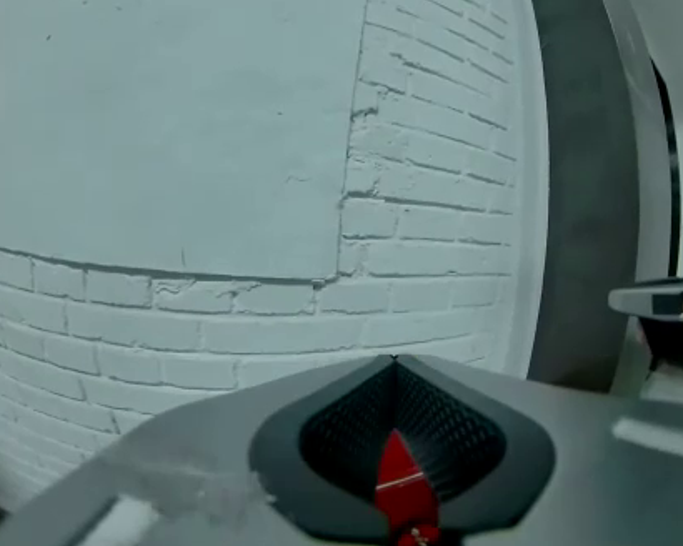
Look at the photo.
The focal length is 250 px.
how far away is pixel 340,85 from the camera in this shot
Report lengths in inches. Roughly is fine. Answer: 12 inches
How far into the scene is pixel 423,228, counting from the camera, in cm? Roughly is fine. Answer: 40 centimetres
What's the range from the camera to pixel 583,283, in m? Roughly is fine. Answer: 0.36 metres
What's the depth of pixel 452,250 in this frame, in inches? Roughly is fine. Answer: 17 inches
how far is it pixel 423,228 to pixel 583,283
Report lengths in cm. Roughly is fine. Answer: 35 centimetres
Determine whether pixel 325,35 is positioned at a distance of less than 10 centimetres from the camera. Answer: Nope
